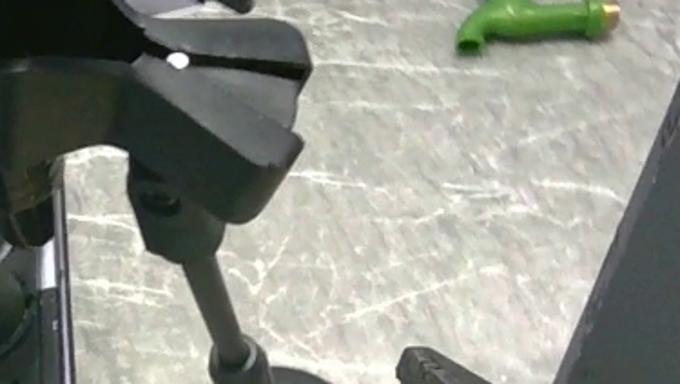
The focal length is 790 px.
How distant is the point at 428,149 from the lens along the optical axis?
1.788ft

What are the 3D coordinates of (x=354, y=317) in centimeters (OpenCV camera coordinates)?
(0.7, 7.5, 47.4)

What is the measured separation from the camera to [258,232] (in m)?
0.510

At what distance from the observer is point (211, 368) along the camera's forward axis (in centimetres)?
30.5

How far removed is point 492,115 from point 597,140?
67mm

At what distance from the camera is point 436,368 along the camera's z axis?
131mm

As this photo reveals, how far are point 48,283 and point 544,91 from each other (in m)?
0.357

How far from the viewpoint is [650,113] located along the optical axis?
557mm

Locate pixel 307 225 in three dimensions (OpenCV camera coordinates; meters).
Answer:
(-0.023, 0.022, 0.513)

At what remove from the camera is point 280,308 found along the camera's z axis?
1.570 ft

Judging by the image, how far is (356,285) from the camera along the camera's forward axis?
48.7cm

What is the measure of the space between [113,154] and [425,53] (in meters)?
0.235

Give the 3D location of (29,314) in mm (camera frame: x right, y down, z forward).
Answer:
(-193, 76, 463)

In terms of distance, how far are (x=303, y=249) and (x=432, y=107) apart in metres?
0.140

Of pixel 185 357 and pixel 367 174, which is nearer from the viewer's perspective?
pixel 185 357

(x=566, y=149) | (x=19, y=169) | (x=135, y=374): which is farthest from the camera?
(x=566, y=149)

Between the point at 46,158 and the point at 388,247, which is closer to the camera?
the point at 46,158

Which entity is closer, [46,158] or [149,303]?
[46,158]

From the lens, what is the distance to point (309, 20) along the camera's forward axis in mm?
622

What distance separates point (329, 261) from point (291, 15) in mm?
224

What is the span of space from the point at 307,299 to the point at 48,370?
165mm

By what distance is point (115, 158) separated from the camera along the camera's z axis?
0.552 meters

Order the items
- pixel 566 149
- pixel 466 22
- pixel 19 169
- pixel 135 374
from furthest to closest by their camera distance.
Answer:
pixel 466 22, pixel 566 149, pixel 135 374, pixel 19 169
